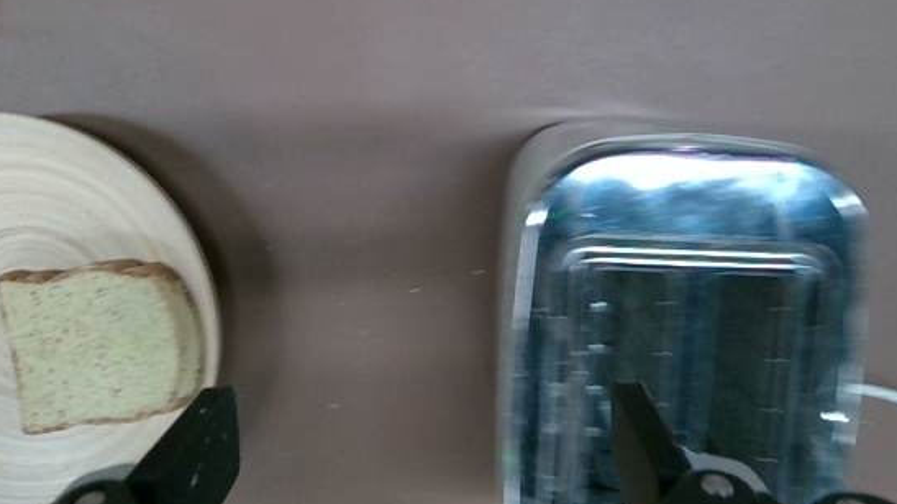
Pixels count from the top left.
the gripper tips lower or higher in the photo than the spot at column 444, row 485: higher
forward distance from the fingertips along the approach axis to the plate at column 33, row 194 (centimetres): 29
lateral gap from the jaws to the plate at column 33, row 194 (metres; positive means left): +0.29
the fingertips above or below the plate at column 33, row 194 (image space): below
